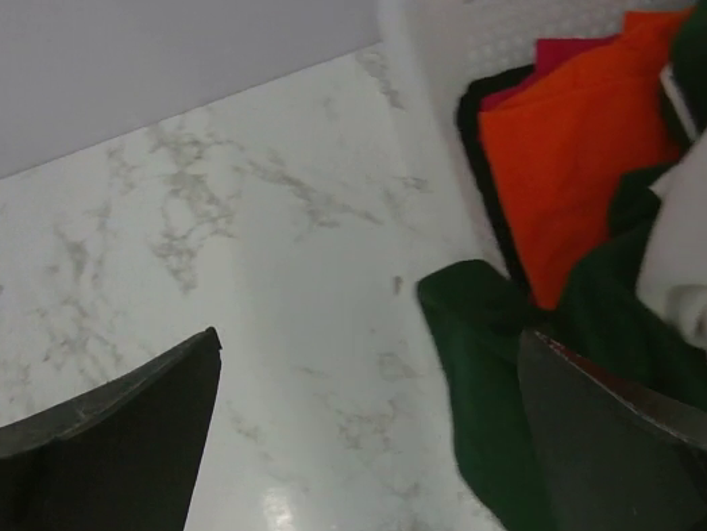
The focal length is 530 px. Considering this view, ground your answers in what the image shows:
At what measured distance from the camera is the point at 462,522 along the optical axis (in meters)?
0.314

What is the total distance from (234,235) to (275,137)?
0.078 meters

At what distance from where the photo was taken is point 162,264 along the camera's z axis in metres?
0.385

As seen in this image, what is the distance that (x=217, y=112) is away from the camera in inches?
15.78

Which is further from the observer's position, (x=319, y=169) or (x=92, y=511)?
(x=319, y=169)

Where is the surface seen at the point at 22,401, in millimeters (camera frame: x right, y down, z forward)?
(-239, 99, 386)

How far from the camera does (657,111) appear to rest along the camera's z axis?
10.91 inches

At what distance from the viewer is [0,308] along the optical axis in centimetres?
40.4

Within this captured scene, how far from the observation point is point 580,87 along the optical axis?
285mm

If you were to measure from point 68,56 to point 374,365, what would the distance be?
0.875 ft

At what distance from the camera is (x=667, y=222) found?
0.680 ft

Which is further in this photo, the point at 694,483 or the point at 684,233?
the point at 684,233

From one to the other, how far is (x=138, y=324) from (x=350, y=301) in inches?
6.07

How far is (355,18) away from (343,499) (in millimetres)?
314

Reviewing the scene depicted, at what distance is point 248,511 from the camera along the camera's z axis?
13.36 inches

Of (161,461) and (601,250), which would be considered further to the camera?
(601,250)

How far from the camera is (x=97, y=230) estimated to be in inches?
15.80

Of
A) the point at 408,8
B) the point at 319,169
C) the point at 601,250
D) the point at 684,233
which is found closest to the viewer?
the point at 684,233

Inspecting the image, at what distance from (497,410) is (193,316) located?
23.0 centimetres

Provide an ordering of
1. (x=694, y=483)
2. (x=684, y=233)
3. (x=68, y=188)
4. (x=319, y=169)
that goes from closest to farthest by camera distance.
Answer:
(x=694, y=483) < (x=684, y=233) < (x=319, y=169) < (x=68, y=188)

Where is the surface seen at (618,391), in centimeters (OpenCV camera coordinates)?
(5.0, 2.4, 9.7)

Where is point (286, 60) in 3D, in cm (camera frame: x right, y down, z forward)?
(-4.7, -14.6, 37.8)

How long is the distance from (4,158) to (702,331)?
461 millimetres
